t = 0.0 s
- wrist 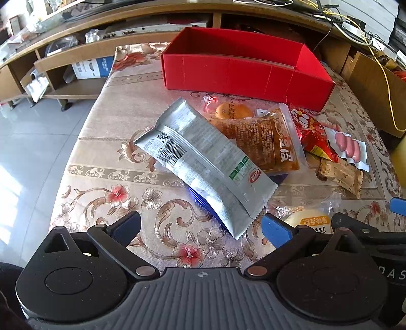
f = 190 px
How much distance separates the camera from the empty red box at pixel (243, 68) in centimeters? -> 25.0
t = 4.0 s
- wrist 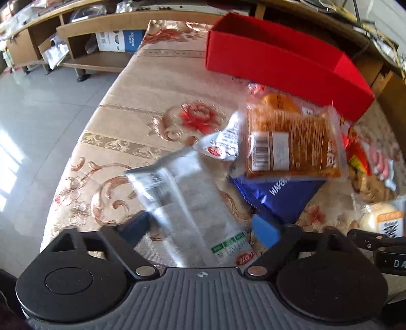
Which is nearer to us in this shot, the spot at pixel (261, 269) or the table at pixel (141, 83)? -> spot at pixel (261, 269)
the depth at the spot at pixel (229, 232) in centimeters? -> 14.1
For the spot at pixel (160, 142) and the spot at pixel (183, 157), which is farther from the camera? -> spot at pixel (160, 142)
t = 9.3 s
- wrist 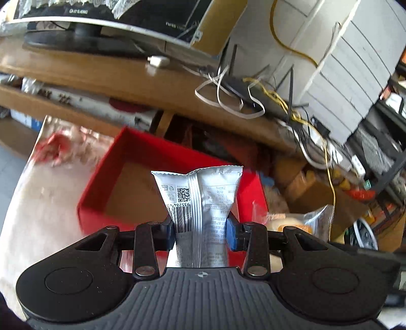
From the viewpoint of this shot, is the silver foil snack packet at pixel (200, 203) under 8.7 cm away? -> No.
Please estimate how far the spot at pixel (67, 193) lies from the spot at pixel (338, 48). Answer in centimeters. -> 96.9
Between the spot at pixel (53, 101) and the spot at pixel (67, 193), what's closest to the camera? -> spot at pixel (67, 193)
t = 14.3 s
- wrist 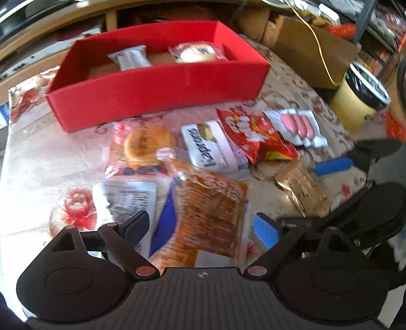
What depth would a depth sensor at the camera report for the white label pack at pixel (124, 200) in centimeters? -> 16.7
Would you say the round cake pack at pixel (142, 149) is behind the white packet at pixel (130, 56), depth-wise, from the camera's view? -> No.
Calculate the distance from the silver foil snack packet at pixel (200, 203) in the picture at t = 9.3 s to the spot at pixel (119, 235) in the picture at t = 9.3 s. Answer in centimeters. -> 6.2
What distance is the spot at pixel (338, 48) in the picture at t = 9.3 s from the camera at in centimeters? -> 49.3
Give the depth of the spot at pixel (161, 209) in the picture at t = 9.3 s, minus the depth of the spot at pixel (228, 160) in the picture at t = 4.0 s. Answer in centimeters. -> 13.9
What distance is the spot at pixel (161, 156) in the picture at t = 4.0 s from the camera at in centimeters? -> 18.6
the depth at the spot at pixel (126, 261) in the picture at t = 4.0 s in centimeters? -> 6.5
